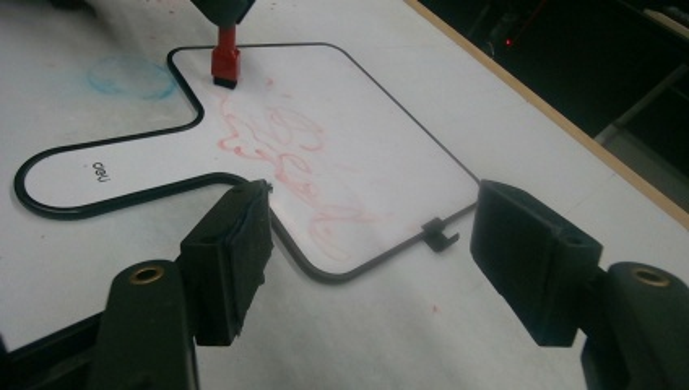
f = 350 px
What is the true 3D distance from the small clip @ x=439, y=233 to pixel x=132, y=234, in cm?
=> The Euclidean distance from the small clip @ x=439, y=233 to pixel x=132, y=234 measures 16.2cm.
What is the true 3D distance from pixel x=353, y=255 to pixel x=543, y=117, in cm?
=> The Euclidean distance from pixel x=353, y=255 to pixel x=543, y=117 measures 33.1cm.
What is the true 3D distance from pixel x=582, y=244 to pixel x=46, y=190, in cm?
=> The Euclidean distance from pixel x=582, y=244 to pixel x=46, y=190 measures 19.4cm.
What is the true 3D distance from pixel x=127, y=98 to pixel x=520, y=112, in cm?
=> The Euclidean distance from pixel x=127, y=98 to pixel x=520, y=112 measures 37.0cm.
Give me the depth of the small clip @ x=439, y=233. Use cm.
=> The depth of the small clip @ x=439, y=233 is 21.3cm.
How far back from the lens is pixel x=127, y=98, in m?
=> In camera coordinates, pixel x=127, y=98 has a depth of 0.207m.
